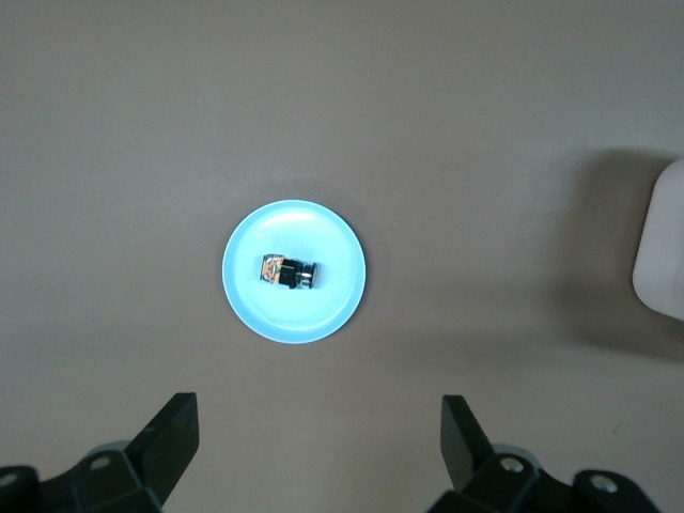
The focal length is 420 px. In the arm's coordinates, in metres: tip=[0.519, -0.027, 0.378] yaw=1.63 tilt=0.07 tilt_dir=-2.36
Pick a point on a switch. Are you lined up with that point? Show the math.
Switch: at (286, 270)
Going straight down, the gripper lands at: (351, 298)
Offset right in the picture: about -0.078 m
Offset up in the picture: about 0.038 m
Picture right, in the arm's axes = (cos(yaw), sin(yaw)) = (cos(1.63), sin(1.63)) = (-0.059, 0.998)
Picture up, in the arm's axes = (-sin(yaw), cos(yaw)) = (-0.998, -0.059)
Move = offset right * picture right + offset up * picture up = -0.078 * (-0.059, 0.998) + 0.038 * (-0.998, -0.059) = (-0.033, -0.080) m
Target = tip + move = (0.519, -0.027) + (-0.033, -0.080) = (0.486, -0.107) m
Distance to move = sqrt((-0.033)^2 + (-0.080)^2) = 0.087 m
Lined up (within 0.02 m)? 0.087 >= 0.02, so no
